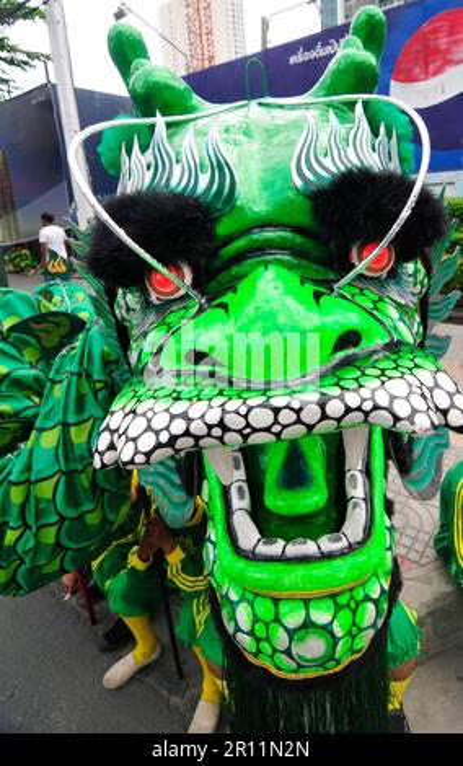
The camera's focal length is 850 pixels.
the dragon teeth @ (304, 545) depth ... 1.67 m.
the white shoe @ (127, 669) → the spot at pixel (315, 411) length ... 1.91 m.
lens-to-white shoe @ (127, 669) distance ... 3.12 m.
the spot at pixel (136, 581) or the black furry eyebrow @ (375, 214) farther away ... The spot at pixel (136, 581).
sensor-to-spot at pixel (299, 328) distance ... 1.68 m.
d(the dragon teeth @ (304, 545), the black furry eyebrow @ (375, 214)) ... 0.69 m.
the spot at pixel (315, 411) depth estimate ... 1.58 m.
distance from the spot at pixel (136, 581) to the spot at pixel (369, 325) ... 1.58 m.
